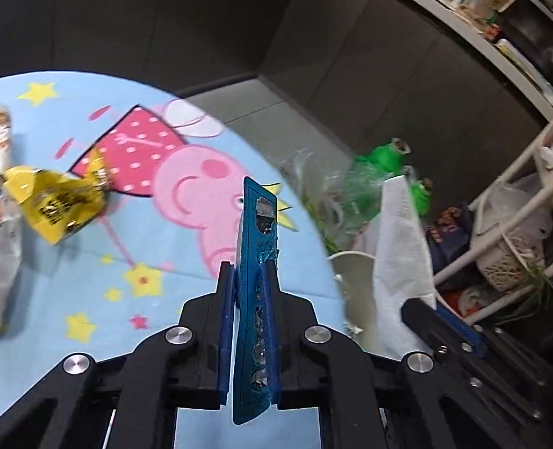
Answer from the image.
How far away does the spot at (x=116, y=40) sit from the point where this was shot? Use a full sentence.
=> Judging by eye, the spot at (x=116, y=40) is 76.2cm from the camera.
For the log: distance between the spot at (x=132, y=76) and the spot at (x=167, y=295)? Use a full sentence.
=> The distance separating the spot at (x=132, y=76) and the spot at (x=167, y=295) is roughly 95.6cm.
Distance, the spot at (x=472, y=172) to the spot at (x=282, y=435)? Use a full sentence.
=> From the spot at (x=472, y=172) to the spot at (x=282, y=435) it is 126.5cm.
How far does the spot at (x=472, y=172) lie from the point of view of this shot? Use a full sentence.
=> From the viewpoint of this photo, the spot at (x=472, y=172) is 114.9cm away.
